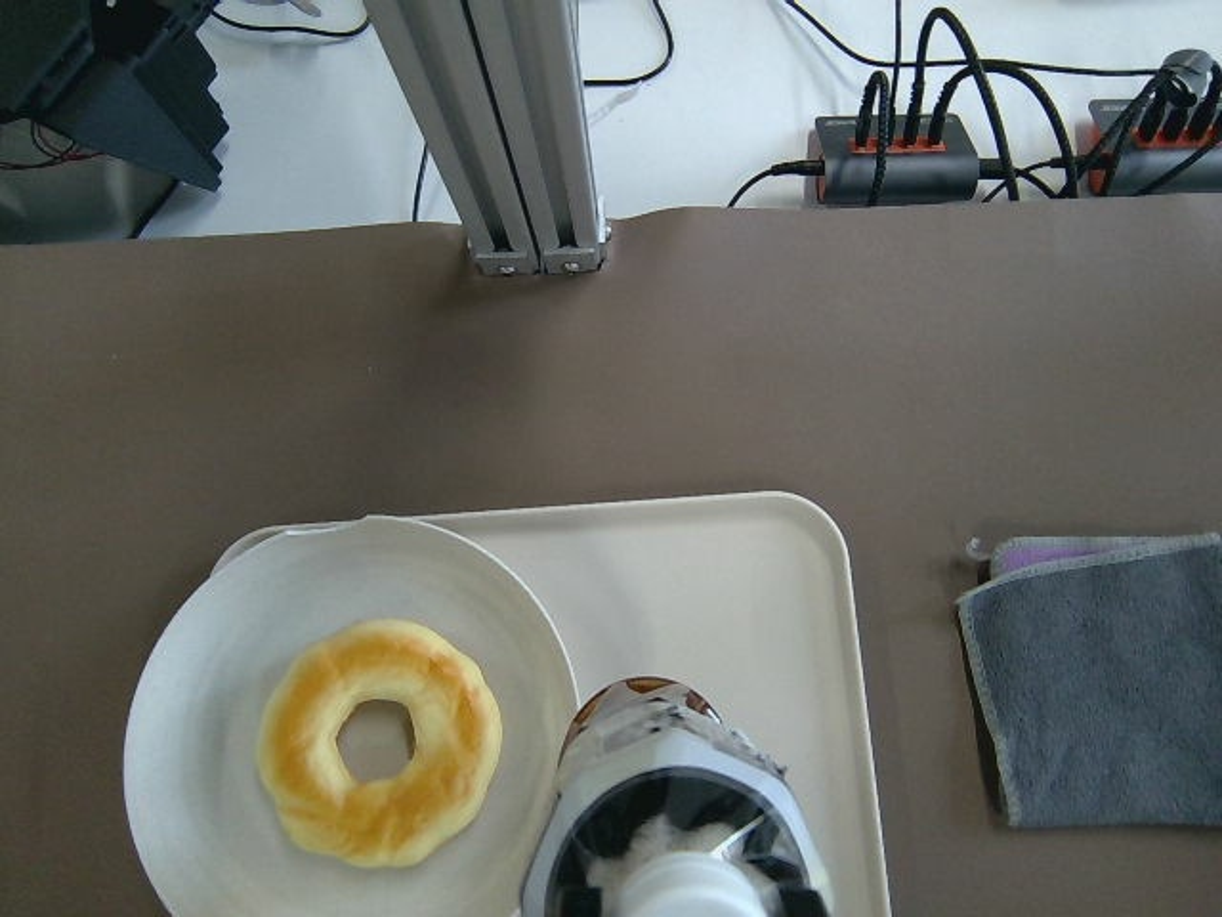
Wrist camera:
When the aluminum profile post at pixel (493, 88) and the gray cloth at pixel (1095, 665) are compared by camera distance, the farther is the gray cloth.
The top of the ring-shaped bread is 3.8 cm above the table.
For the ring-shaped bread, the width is 10.0 cm.
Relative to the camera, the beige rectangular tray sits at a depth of 42.1 cm.
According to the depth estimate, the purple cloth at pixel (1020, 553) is 41.1 cm from the camera.
